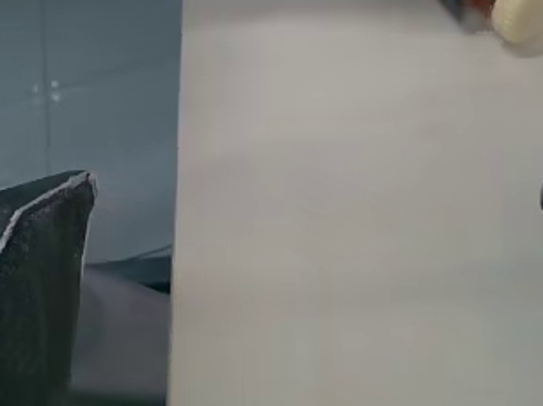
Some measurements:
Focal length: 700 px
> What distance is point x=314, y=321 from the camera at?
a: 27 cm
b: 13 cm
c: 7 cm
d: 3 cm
a: 27 cm
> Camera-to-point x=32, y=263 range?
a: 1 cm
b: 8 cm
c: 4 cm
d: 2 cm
b: 8 cm
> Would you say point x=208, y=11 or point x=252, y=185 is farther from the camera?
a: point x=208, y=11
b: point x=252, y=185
a: point x=208, y=11
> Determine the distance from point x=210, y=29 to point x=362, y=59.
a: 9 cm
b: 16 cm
a: 9 cm
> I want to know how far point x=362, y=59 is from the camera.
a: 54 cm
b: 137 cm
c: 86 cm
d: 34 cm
d: 34 cm
